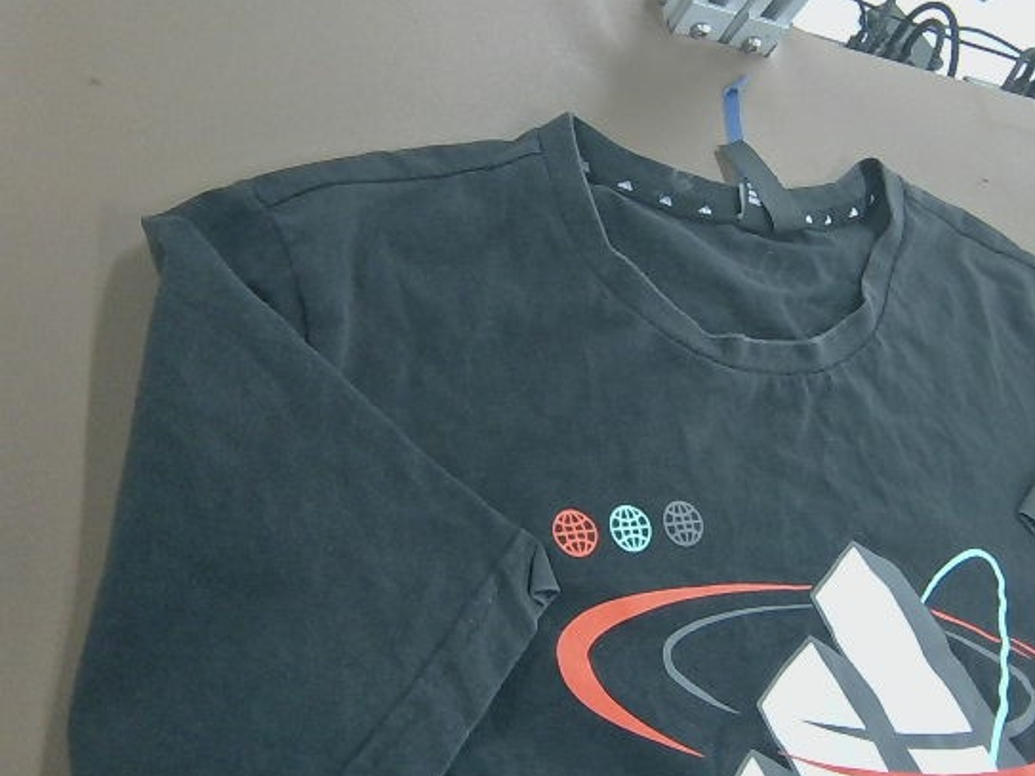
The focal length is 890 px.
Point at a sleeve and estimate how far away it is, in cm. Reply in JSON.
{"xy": [315, 612], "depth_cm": 26.4}
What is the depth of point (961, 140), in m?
0.540
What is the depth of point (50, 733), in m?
0.232
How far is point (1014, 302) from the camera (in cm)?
48.9
